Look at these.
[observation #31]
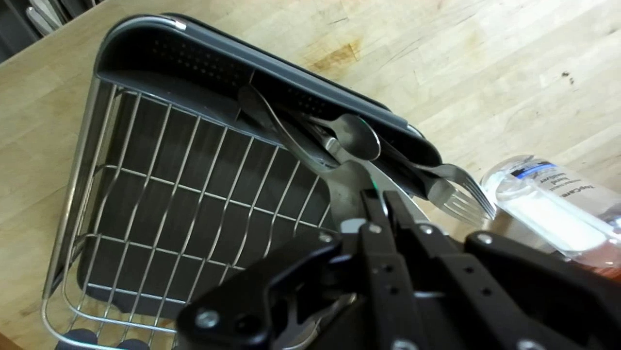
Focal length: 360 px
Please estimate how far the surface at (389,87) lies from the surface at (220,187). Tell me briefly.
24.6 cm
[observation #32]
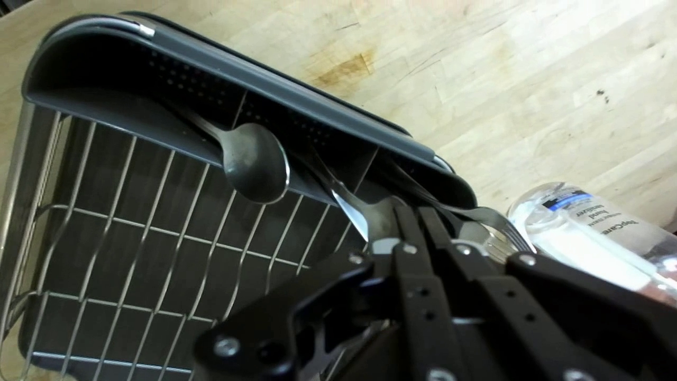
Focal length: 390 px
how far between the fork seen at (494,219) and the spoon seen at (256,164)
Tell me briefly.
Approximately 17.3 cm.
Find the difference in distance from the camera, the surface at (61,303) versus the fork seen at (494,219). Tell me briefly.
8.2 cm, approximately.
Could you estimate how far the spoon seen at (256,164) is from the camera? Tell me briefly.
21.7 cm, roughly.
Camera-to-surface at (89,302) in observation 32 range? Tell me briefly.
Depth: 36.9 cm.
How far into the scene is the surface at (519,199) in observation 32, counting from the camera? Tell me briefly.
It's about 51.3 cm away.
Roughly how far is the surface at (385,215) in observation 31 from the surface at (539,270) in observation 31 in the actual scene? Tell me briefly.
They're about 5.5 cm apart.
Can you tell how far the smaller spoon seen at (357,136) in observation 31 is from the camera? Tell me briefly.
I'd say 28.8 cm.
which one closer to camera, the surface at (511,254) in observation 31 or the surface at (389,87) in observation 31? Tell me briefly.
I'd say the surface at (511,254) in observation 31.
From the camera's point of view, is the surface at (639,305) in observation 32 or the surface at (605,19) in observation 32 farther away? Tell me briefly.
The surface at (605,19) in observation 32 is the farther one.
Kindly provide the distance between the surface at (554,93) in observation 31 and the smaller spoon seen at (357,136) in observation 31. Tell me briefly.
Straight line: 37.9 cm.
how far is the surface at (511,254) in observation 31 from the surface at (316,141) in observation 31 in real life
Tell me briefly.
~21.9 cm
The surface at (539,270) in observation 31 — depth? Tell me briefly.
Roughly 10.3 cm from the viewpoint.
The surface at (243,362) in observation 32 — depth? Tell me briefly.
It's 8.2 cm away.
